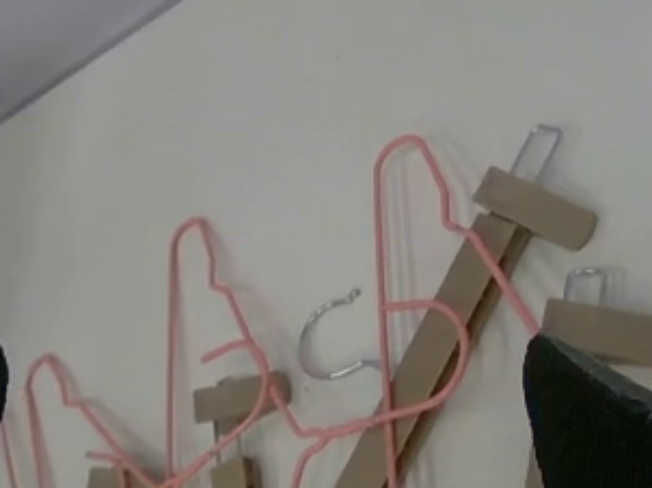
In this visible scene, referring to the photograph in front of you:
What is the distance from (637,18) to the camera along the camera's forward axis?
0.428 metres

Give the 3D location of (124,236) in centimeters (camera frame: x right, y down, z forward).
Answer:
(-15.5, -0.6, 64.2)

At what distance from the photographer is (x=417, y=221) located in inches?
18.45

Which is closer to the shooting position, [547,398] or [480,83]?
[547,398]

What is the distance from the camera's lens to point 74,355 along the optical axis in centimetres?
62.8

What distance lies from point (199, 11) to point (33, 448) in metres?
0.368

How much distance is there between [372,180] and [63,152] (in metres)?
0.361

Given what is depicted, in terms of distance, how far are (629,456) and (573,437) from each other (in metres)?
0.020

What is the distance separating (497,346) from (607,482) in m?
0.301

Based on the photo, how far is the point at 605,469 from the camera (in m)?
0.115

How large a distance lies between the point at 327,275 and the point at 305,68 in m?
0.160

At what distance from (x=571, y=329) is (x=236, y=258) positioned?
0.808 ft

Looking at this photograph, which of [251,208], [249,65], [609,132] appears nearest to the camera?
[609,132]

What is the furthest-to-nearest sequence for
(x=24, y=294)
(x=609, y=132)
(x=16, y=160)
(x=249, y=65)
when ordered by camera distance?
(x=16, y=160)
(x=24, y=294)
(x=249, y=65)
(x=609, y=132)

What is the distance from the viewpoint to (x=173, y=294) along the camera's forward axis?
1.894 feet

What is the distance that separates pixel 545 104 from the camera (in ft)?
1.457

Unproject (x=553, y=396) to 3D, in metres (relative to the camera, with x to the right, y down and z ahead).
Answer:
(0.036, 0.024, 0.136)

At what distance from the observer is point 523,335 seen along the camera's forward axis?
0.406 m

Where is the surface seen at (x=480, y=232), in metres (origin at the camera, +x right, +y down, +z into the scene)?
(0.077, -0.006, 0.427)

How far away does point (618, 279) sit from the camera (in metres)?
0.386

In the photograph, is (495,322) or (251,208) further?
(251,208)

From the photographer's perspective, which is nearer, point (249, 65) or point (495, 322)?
point (495, 322)

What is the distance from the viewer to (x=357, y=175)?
511 mm
